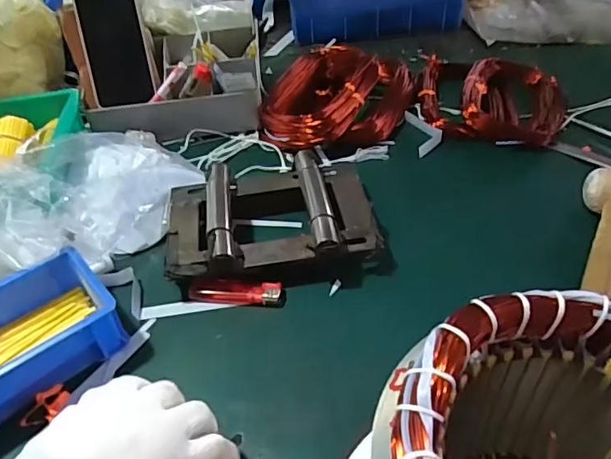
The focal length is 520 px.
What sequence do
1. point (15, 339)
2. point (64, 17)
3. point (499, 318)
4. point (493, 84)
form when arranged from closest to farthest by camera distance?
point (499, 318) → point (15, 339) → point (64, 17) → point (493, 84)

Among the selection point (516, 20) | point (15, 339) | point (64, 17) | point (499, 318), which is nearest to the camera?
point (499, 318)

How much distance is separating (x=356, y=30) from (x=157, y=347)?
647 mm

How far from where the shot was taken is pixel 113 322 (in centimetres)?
42.2

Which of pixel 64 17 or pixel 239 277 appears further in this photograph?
pixel 64 17

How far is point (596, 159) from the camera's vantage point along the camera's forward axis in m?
0.599

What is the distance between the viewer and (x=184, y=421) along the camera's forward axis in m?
0.310

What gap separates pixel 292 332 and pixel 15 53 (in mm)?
534

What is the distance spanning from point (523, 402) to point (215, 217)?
30.9 cm

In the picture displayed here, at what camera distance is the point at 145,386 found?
32.6 cm

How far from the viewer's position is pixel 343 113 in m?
0.616

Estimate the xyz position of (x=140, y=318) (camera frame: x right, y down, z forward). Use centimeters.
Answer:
(-14.7, 7.9, 46.2)

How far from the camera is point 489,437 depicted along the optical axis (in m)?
0.297

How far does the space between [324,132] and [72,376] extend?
0.376 metres

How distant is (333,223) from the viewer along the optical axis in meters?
0.467

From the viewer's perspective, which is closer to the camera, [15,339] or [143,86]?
[15,339]

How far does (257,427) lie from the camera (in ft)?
1.253

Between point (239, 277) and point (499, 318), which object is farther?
point (239, 277)

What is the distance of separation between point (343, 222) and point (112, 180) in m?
0.242

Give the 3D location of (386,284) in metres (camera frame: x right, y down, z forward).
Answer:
(0.074, 0.050, 0.473)

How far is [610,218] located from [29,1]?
2.374ft

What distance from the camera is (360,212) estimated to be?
1.639 feet

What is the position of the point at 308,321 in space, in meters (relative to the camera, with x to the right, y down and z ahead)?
(0.003, 0.080, 0.450)
